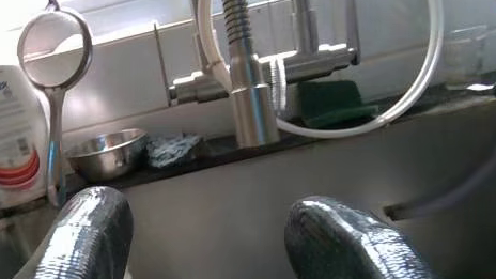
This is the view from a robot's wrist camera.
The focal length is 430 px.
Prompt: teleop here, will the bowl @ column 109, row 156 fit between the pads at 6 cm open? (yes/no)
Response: No

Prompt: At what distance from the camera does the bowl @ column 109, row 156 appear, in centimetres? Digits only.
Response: 41.0

